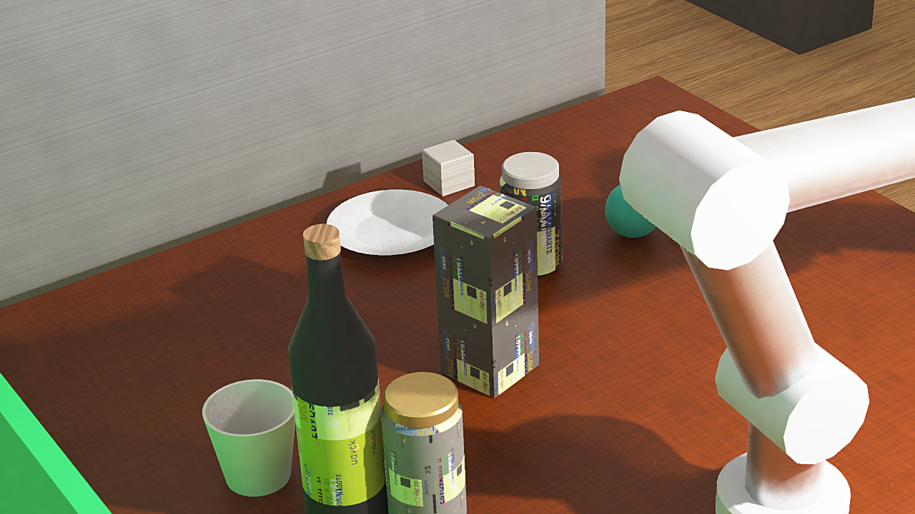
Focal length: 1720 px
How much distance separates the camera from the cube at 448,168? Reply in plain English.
Somewhere near 205 cm.

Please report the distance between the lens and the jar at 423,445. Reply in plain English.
Approximately 148 cm.

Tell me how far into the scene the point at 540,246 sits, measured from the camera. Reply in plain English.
Around 188 cm.

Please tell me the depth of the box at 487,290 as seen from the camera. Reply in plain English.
165 cm or so.

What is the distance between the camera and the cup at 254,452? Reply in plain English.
Roughly 157 cm.

